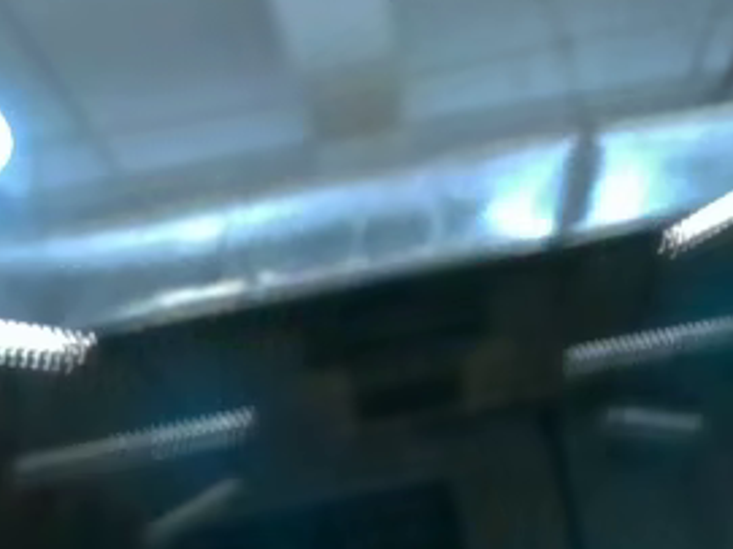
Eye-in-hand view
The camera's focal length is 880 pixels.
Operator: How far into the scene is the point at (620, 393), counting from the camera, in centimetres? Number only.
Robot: 70.1
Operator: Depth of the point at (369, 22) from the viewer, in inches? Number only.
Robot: 31.5
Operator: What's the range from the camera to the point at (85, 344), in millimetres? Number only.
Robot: 747
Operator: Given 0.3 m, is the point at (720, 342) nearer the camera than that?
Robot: no
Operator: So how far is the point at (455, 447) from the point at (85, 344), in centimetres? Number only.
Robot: 31.3
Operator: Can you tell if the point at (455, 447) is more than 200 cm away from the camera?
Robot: no
